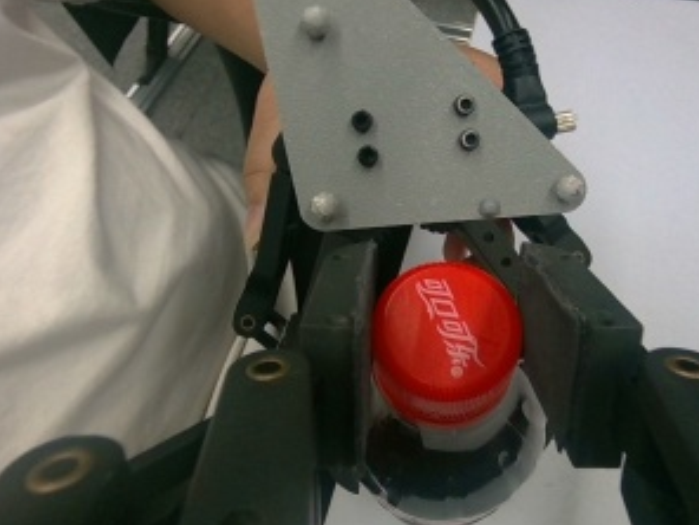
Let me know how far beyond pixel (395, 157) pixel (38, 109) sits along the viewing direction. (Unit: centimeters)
12.3 cm
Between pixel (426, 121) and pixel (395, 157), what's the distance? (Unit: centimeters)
1.1 cm
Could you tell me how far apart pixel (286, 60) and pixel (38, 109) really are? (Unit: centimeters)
17.8 cm
